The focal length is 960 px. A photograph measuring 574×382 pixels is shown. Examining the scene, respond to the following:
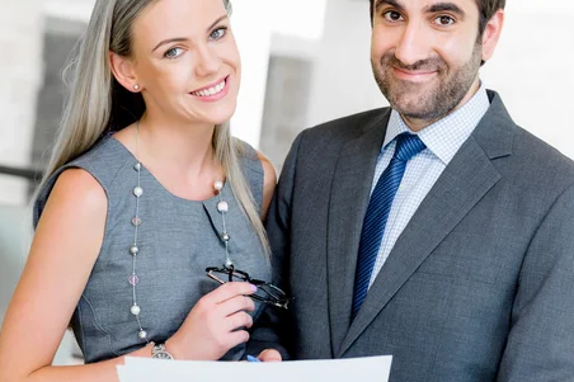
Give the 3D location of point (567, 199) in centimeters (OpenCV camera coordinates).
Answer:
(46, 1, 157)

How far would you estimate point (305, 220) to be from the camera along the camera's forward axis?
187 cm

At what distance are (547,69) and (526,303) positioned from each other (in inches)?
90.9

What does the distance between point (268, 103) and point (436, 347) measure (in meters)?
2.69

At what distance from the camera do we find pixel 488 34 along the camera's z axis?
183cm

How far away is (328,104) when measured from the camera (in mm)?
4112

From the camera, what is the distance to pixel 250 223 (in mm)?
1941

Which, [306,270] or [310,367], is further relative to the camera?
[306,270]

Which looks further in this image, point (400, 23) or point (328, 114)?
point (328, 114)

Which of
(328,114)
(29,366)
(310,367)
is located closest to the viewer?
(310,367)

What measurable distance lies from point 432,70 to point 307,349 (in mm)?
561

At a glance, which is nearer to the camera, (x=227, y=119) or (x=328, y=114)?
(x=227, y=119)

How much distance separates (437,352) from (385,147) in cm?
43

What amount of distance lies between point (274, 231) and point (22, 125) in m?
3.09

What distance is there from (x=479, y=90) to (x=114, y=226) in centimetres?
73

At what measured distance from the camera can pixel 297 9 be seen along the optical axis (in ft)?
13.6

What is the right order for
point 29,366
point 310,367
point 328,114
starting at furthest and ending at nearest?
point 328,114, point 29,366, point 310,367

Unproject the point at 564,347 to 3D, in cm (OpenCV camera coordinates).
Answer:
(44, 25, 153)

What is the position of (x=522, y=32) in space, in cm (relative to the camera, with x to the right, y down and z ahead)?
(91, -62, 371)

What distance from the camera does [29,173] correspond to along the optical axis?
4.71 m

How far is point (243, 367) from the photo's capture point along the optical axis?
4.57ft

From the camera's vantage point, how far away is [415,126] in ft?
5.88

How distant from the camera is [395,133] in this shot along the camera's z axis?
183cm
